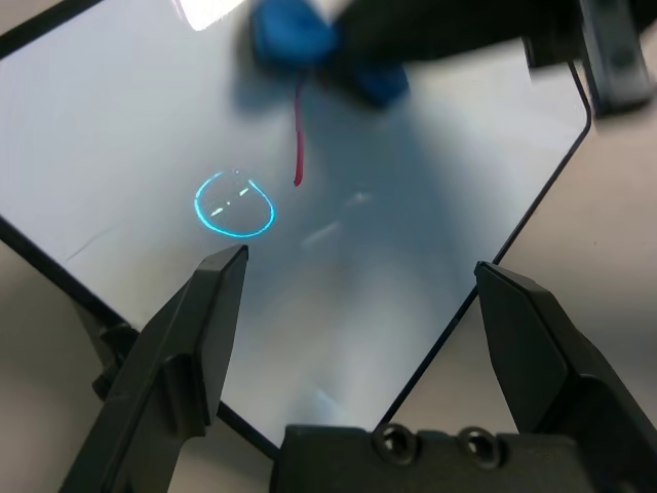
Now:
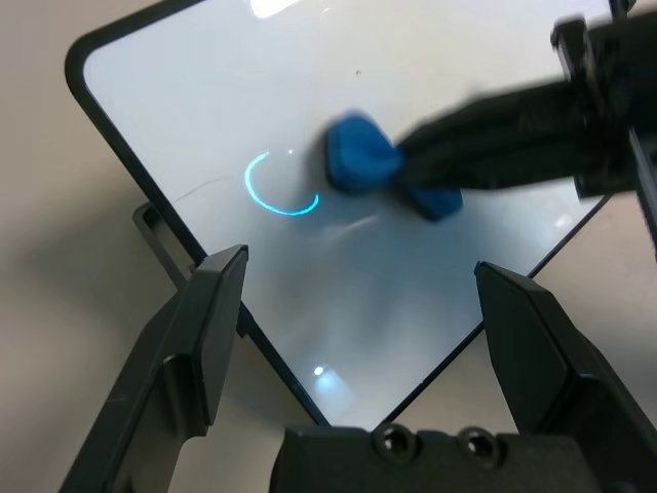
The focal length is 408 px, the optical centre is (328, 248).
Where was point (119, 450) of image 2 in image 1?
on the gripper
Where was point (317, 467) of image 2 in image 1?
on the gripper
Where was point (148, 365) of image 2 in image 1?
on the gripper
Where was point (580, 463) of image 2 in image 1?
on the gripper
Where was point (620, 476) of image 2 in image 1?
on the gripper
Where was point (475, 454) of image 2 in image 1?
on the gripper
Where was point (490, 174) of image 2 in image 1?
moved
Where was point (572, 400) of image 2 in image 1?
on the gripper
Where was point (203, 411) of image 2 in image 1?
on the gripper
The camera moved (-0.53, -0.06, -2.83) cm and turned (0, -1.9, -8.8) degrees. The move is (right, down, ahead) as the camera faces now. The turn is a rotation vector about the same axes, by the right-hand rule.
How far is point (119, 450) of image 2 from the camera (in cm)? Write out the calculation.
In image 1: it moves with the camera, so can't triangulate
Estimated depth ≈ 6.0 cm
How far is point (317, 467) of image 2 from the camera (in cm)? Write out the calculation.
In image 1: it moves with the camera, so can't triangulate
Estimated depth ≈ 5.6 cm
